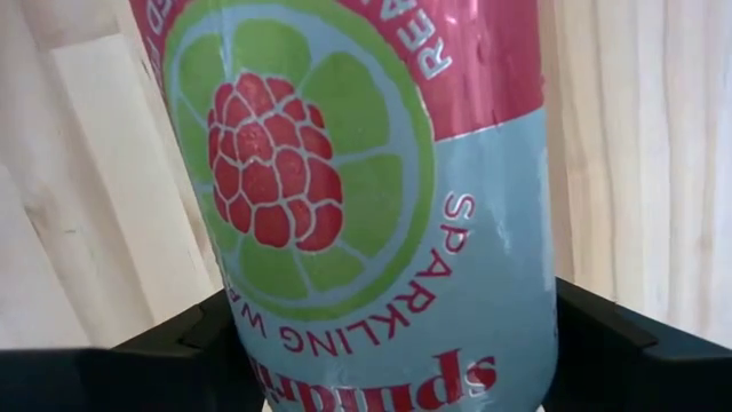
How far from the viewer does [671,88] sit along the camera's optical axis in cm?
22.3

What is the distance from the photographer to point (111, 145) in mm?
213

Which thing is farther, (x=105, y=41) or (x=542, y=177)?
(x=105, y=41)

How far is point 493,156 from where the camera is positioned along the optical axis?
54 millimetres

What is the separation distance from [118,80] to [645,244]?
1.132 ft

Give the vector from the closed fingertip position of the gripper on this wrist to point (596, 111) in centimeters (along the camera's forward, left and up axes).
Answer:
(11.5, -13.2, 7.7)

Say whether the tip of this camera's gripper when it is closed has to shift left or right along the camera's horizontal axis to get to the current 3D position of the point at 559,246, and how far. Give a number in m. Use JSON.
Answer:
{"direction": "right", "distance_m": 0.121}

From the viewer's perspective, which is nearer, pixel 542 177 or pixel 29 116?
pixel 542 177

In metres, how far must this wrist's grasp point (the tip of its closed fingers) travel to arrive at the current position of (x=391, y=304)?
0.05

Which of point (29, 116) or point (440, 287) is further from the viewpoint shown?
point (29, 116)

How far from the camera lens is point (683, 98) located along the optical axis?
22.5 cm

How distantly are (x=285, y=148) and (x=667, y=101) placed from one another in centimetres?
26.9

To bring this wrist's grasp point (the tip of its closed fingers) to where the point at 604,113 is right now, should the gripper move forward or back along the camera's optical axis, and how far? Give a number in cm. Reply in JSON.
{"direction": "forward", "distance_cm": 11.5}

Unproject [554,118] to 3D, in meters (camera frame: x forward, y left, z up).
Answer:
(0.223, -0.116, 0.054)

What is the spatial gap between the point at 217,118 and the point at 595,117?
240 mm

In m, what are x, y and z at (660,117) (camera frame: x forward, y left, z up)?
(0.227, -0.185, 0.056)

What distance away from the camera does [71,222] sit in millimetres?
222

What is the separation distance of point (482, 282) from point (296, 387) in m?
0.04

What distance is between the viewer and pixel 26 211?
0.22 m

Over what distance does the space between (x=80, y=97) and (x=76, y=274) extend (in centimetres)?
10.9

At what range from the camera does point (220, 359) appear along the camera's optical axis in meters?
0.06

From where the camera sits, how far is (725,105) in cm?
22.7

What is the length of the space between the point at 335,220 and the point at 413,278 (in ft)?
0.05

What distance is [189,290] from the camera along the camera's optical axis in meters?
0.24

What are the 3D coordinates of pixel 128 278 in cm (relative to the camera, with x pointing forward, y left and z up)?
(23.3, 14.9, -4.5)
